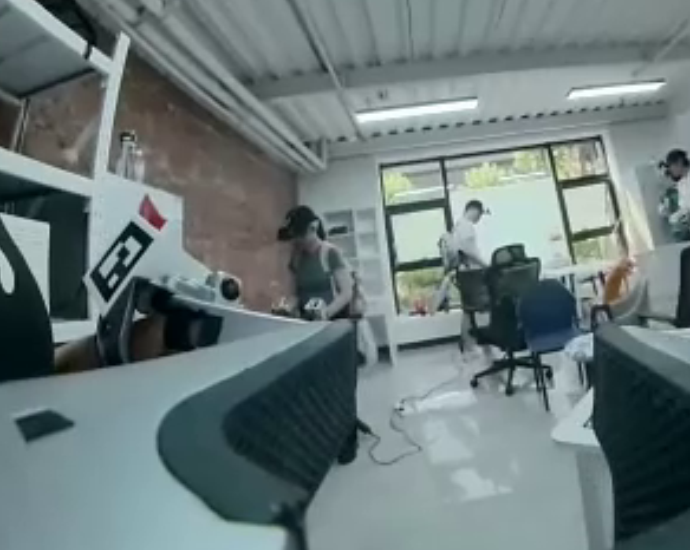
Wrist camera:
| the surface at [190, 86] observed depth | 230.6 cm |
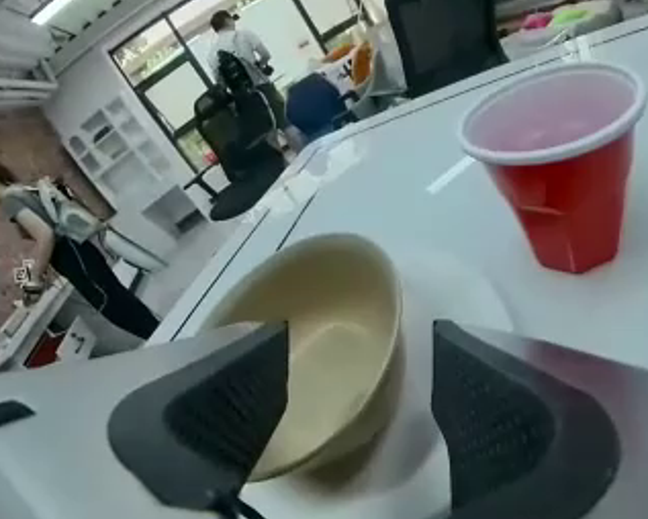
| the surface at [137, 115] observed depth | 320.0 cm |
